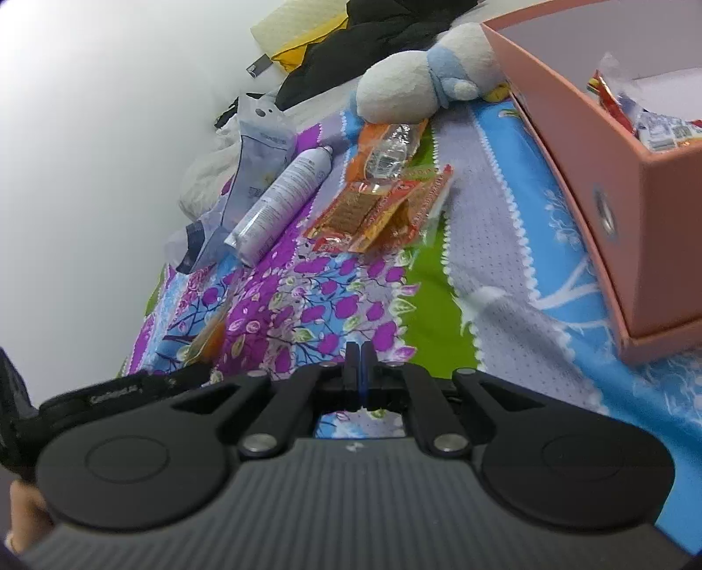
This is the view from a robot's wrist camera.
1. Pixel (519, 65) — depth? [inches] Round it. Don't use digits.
Six inches.
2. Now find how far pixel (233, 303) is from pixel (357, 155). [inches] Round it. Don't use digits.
Ten inches.
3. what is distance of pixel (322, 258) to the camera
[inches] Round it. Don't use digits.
Fourteen inches.
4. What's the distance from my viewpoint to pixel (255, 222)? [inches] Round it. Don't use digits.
Sixteen inches.
